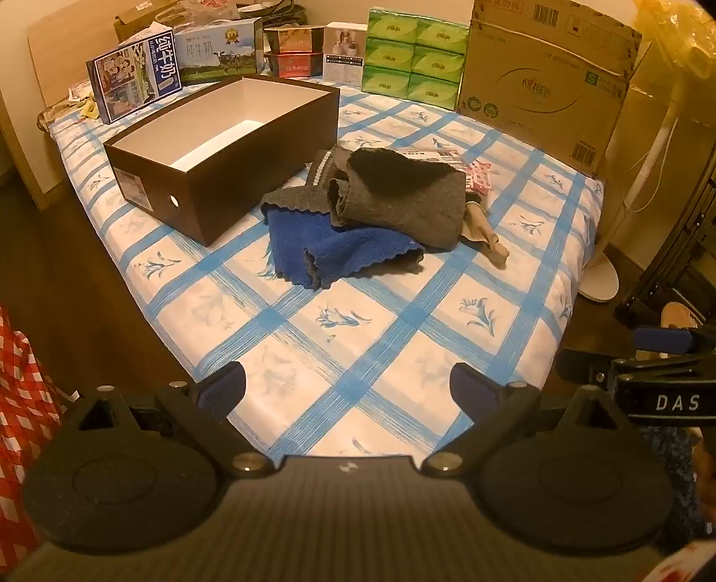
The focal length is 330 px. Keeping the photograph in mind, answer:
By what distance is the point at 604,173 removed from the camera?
25.59 inches

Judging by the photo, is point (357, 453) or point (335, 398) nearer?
point (357, 453)

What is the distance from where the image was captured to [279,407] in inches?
11.69

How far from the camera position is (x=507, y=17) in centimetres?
50.9

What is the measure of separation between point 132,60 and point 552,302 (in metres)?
1.18

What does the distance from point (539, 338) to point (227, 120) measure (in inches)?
27.60

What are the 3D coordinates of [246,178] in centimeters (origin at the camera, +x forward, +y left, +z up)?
(43.1, 14.0, 14.5)

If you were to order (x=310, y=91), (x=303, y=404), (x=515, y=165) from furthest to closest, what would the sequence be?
(x=515, y=165) > (x=310, y=91) > (x=303, y=404)

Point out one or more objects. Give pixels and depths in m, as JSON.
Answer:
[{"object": "blue towel", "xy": [339, 250], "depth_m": 0.378}, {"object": "grey cloth", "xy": [402, 201], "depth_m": 0.397}, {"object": "beige sock", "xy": [485, 233], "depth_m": 0.419}, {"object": "blue-checked sheet", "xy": [358, 323], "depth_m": 0.362}, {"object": "open dark brown box", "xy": [223, 151], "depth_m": 0.368}, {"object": "large cardboard box", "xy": [545, 75], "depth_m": 0.547}]

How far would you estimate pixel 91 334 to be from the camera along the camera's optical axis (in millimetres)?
905

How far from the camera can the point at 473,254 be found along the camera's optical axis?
17.30 inches

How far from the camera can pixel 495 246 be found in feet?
1.35

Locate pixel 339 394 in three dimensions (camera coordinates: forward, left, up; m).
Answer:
(0.310, 0.007, -0.107)

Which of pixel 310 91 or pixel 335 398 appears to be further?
pixel 310 91

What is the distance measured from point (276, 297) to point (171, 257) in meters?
0.17

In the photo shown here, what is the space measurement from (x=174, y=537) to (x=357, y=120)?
77.6 cm

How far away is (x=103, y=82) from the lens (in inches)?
24.68

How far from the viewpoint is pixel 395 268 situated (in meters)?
0.41
